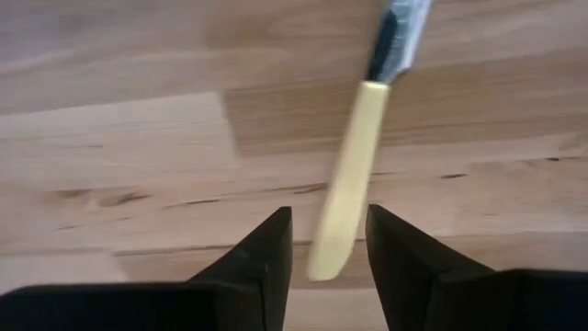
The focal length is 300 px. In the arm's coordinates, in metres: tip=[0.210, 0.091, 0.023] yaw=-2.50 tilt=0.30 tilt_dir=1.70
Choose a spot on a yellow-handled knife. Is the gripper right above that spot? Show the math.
Yellow-handled knife: pixel (344, 184)
Spot straight below the gripper: (332, 164)
Offset right in the picture ≈ 0.006 m
Offset up in the picture ≈ -0.007 m
Picture right, in the arm's axes = (cos(yaw), sin(yaw)) = (cos(-2.50), sin(-2.50)) = (-0.801, -0.598)
Picture up, in the arm's axes = (-sin(yaw), cos(yaw)) = (0.598, -0.801)
Move = offset right × picture right + offset up × picture up = 0.006 × (-0.801, -0.598) + (-0.007) × (0.598, -0.801) = (-0.009, 0.002) m
Goal = tip + move = (0.210, 0.091) + (-0.009, 0.002) = (0.201, 0.093) m
Length of the move = √((-0.009)² + 0.002²) = 0.009 m
Lined up (within 0.02 m)? 0.009 < 0.02, so yes
